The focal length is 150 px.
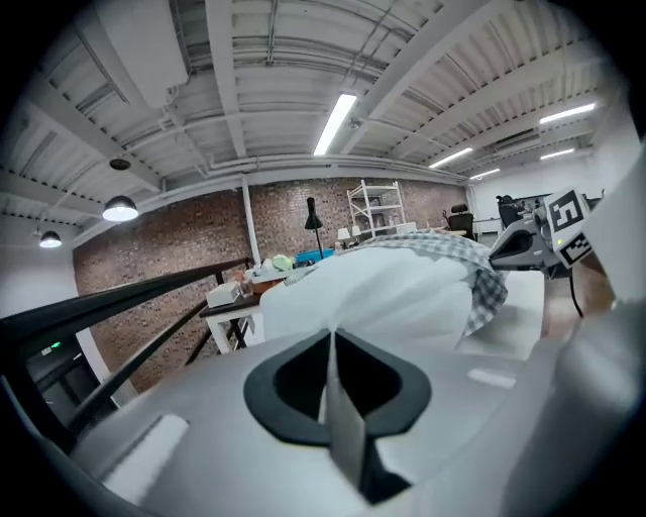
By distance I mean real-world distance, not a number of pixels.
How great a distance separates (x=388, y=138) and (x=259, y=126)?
2.619m

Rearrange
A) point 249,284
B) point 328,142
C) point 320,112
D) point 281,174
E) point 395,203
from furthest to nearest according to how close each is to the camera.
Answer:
point 395,203 → point 281,174 → point 328,142 → point 320,112 → point 249,284

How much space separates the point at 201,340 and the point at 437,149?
578.4cm

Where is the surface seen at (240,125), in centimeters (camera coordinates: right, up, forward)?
(-119.0, 177.6, 156.0)

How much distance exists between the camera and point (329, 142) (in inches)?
75.35

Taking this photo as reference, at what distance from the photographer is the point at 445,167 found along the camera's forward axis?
3.982 m

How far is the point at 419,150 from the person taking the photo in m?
3.339

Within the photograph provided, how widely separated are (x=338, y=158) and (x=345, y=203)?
0.977 metres

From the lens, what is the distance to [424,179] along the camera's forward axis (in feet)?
13.520

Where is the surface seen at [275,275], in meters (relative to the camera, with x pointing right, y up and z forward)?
(-0.262, -0.102, 0.738)

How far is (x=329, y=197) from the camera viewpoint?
10.460ft

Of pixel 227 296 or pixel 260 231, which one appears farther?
pixel 260 231

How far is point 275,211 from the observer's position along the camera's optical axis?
2.833 meters

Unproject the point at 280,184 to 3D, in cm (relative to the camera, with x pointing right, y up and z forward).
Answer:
(-95.3, 142.3, 285.3)

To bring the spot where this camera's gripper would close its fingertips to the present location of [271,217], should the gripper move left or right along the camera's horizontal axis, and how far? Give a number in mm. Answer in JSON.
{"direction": "left", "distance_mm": 1097}

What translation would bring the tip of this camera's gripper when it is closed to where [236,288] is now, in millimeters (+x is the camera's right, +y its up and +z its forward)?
(-547, -146, 712)

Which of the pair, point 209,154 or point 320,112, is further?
point 209,154

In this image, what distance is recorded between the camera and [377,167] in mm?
3503

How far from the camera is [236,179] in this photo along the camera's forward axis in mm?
2493

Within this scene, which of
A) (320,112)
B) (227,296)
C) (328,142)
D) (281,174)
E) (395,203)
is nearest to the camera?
(227,296)

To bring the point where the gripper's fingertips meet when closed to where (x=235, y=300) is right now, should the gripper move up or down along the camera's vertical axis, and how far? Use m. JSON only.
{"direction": "down", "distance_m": 0.199}

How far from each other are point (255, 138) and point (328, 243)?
2.409 meters

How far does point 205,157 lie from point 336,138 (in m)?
2.427

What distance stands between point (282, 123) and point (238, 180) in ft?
4.338

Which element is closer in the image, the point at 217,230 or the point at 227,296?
the point at 227,296

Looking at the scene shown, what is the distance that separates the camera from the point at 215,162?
2.284 m

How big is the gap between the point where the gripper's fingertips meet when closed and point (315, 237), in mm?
3023
